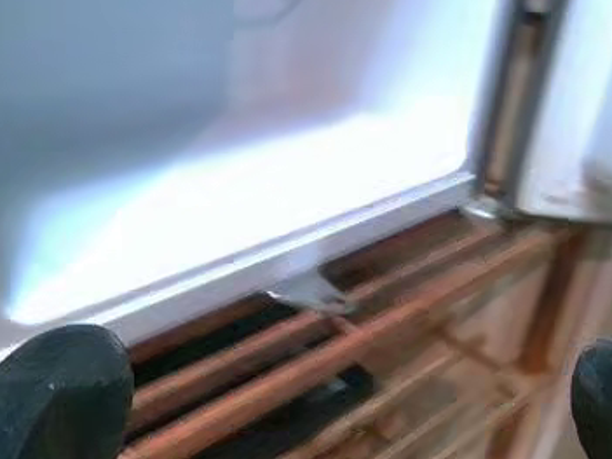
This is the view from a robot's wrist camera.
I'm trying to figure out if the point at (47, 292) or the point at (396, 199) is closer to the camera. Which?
point at (47, 292)

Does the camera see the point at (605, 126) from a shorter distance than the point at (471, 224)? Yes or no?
Yes.

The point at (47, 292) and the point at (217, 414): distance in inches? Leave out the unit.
3.8

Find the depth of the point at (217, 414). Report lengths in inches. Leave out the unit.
13.1

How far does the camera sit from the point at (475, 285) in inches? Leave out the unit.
18.2

